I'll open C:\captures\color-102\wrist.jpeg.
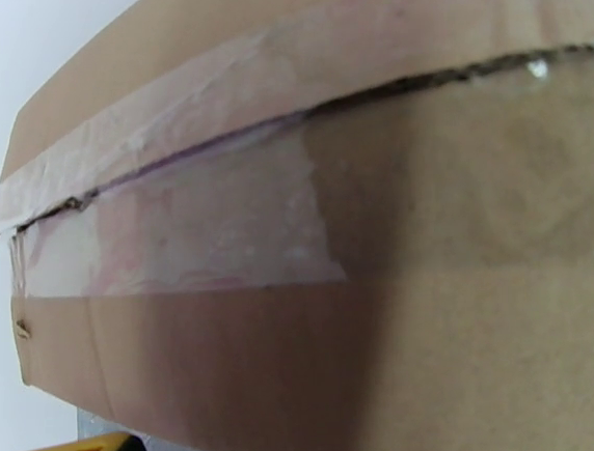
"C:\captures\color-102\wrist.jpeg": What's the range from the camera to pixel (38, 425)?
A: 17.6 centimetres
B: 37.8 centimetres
B

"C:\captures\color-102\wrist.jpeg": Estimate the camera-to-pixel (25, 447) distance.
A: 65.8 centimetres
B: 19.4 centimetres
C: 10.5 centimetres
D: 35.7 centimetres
D

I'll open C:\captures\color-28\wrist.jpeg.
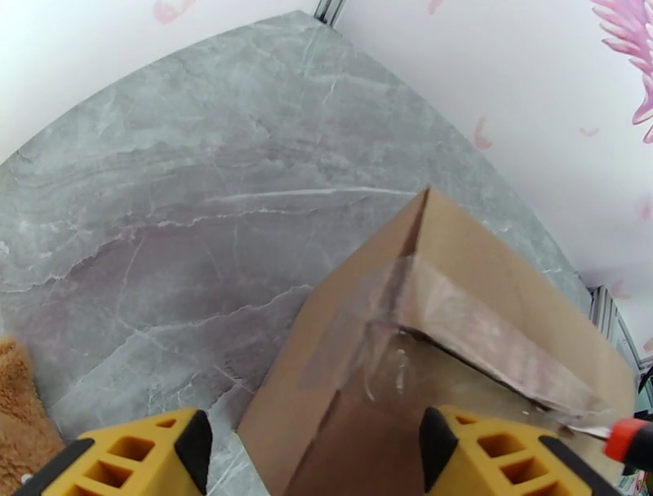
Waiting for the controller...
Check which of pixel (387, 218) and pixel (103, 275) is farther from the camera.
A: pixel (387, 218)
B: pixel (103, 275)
A

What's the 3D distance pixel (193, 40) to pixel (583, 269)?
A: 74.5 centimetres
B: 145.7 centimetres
A

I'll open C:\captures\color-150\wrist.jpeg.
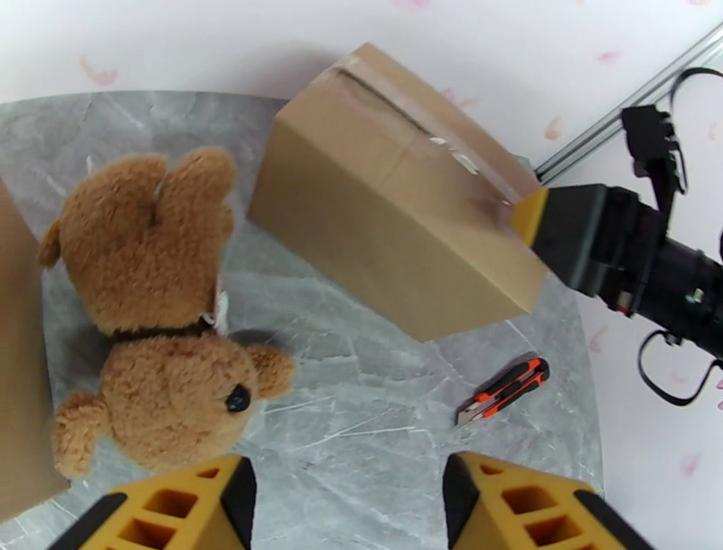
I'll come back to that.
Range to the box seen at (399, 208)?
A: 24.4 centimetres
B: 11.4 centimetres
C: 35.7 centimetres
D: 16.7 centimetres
A

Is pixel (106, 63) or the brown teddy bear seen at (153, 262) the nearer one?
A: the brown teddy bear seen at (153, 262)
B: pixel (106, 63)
A

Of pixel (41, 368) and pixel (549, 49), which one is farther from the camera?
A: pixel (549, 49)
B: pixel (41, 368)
A

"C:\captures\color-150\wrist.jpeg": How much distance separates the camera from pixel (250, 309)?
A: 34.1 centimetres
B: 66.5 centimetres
A

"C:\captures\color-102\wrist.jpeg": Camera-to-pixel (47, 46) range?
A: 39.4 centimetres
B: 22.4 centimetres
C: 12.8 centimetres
A

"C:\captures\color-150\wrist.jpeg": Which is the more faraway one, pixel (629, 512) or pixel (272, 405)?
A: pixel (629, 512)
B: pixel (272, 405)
A

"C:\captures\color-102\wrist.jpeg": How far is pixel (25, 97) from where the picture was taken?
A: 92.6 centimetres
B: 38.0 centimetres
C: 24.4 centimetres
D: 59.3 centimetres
B

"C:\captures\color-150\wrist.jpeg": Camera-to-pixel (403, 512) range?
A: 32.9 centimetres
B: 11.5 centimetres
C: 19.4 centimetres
A

